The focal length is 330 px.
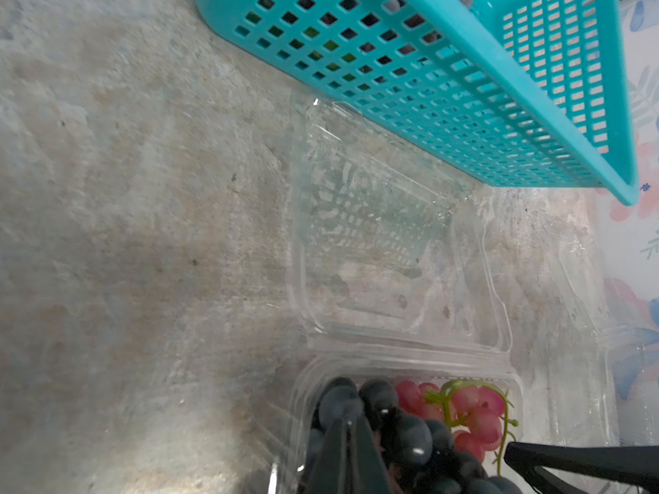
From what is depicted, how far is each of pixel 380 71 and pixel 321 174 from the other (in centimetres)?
6.4

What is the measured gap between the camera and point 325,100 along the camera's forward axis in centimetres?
20.5

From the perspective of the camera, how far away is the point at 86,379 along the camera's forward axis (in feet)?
0.42

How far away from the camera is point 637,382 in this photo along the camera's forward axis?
0.50m

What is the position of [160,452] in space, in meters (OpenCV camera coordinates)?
(-0.067, 0.077, 0.138)

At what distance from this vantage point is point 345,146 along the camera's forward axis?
8.32 inches

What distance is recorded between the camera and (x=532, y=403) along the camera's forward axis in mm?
322

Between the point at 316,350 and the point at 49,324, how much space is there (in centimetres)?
11.3

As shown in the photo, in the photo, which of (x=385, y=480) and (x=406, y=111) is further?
(x=406, y=111)

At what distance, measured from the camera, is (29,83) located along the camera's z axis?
0.13 m

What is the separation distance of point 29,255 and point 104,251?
0.02m

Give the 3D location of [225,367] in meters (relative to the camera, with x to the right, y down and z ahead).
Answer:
(-0.047, 0.052, 0.156)

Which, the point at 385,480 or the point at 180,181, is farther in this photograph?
the point at 180,181

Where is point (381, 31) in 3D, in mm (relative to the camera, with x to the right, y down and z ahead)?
(21, -79, 128)

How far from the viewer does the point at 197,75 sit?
0.16m

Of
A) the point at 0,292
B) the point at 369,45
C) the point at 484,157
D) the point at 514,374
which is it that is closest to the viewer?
the point at 0,292

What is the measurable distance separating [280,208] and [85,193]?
3.22 inches

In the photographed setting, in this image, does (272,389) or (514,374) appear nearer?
(272,389)

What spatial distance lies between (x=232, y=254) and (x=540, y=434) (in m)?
0.35

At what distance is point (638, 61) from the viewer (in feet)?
1.74

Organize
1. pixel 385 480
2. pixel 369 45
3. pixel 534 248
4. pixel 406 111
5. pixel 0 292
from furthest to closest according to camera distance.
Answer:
pixel 534 248
pixel 406 111
pixel 369 45
pixel 0 292
pixel 385 480

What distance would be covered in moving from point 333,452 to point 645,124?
725 millimetres

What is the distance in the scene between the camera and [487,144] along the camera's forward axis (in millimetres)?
210
